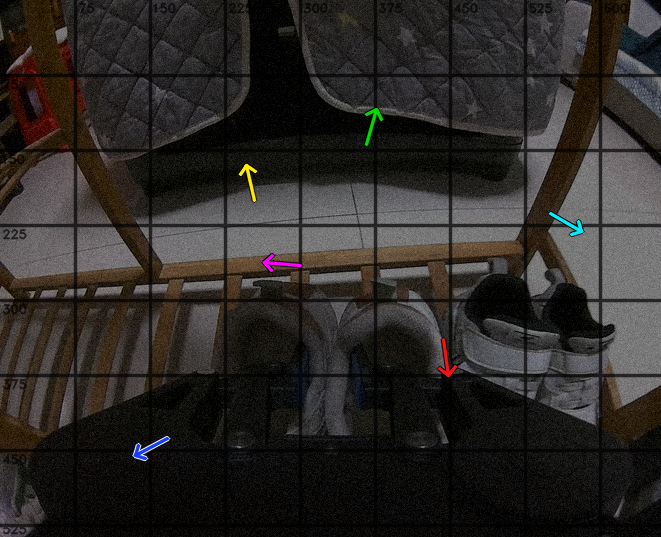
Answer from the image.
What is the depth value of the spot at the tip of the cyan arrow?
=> 14.4 in.
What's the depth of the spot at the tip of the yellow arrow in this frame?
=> 17.0 in.
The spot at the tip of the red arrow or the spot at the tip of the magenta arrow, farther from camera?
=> The spot at the tip of the magenta arrow.
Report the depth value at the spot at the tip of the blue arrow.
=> 1.7 in.
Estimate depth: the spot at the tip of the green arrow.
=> 13.4 in.
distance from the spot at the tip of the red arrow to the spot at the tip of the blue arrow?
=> 3.3 in.
